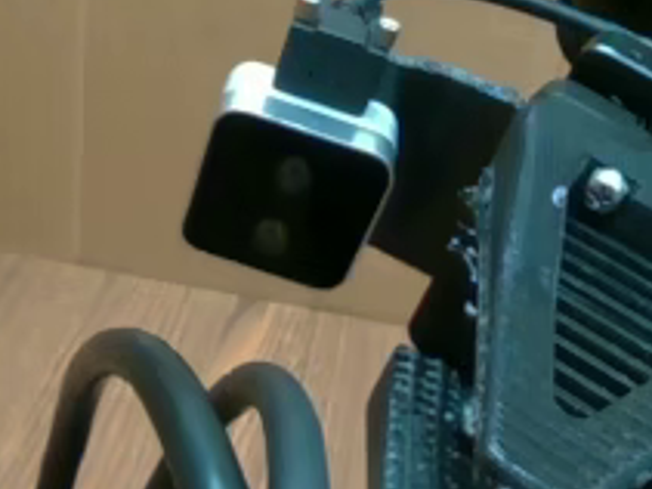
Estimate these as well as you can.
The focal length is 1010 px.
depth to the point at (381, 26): 22 centimeters
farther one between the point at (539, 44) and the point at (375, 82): the point at (539, 44)
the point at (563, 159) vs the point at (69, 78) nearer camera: the point at (563, 159)
